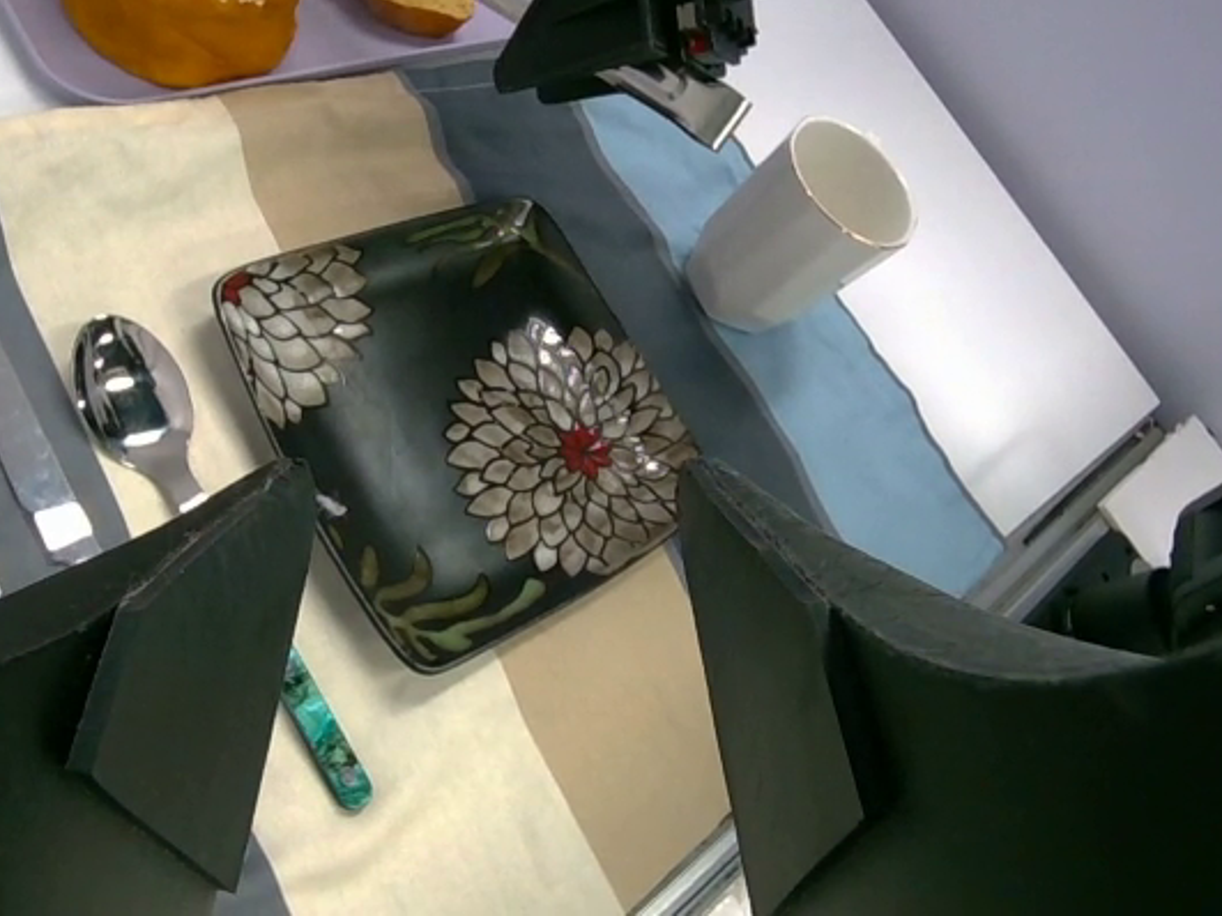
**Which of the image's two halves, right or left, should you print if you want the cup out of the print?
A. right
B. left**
B

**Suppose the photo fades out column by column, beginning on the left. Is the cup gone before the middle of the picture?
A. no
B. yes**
A

